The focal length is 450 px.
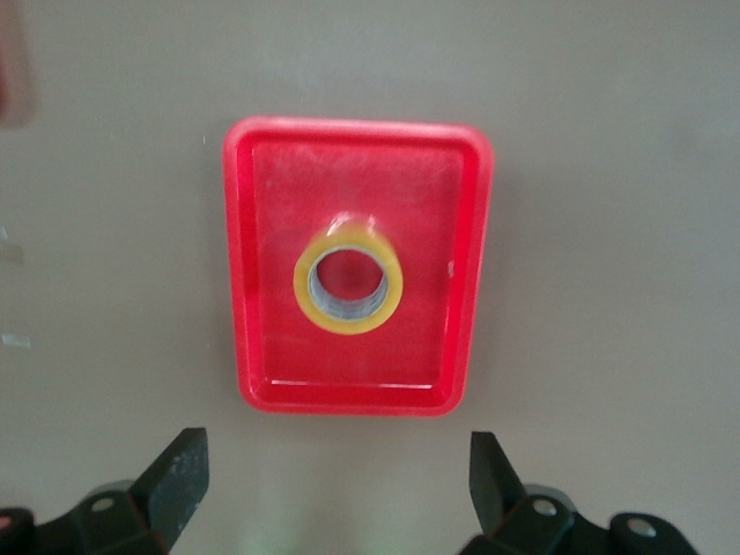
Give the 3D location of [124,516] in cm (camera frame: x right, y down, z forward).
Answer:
(-5.8, 5.6, 10.4)

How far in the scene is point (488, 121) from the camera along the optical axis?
453 mm

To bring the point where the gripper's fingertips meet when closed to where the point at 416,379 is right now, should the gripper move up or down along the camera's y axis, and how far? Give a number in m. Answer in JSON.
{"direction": "down", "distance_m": 0.065}

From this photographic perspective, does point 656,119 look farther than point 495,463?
Yes

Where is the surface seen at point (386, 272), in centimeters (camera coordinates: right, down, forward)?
(1.4, -0.7, 45.4)

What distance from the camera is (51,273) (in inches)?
19.82

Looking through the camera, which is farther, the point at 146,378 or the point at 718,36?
the point at 146,378

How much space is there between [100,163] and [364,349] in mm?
352

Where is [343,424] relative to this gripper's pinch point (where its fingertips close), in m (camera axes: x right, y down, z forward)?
(-0.027, 0.128, 0.414)

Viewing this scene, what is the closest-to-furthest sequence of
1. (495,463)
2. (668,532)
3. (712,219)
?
(668,532)
(495,463)
(712,219)

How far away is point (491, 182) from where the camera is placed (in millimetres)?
474

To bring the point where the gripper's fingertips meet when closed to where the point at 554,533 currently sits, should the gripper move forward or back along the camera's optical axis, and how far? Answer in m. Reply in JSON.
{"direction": "back", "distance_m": 0.067}

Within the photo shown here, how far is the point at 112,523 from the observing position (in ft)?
0.330

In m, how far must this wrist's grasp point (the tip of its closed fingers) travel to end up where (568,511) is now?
0.082

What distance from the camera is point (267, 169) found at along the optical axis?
0.466 m

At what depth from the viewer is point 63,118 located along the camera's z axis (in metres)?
0.448

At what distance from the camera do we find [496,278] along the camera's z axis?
51.2 centimetres

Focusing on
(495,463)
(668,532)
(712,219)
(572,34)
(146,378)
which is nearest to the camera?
(668,532)

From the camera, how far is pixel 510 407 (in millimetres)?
571

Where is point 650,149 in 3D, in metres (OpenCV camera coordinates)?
(0.291, -0.136, 0.464)

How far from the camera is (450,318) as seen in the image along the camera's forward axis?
52.2cm

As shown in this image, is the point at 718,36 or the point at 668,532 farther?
the point at 718,36

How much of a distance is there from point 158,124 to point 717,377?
2.357 feet

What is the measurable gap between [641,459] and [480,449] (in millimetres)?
602

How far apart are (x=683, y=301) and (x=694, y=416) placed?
17.2 centimetres

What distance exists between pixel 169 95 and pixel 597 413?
24.54 inches

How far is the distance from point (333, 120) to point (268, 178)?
0.304 ft
